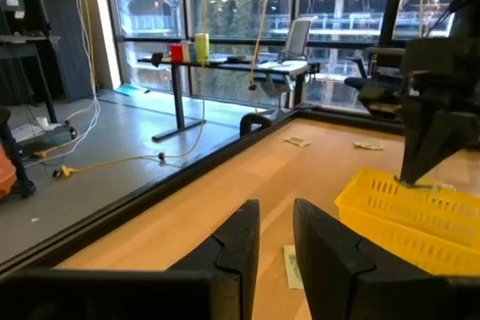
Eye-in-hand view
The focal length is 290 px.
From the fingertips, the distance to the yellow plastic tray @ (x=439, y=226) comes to 0.340 m.
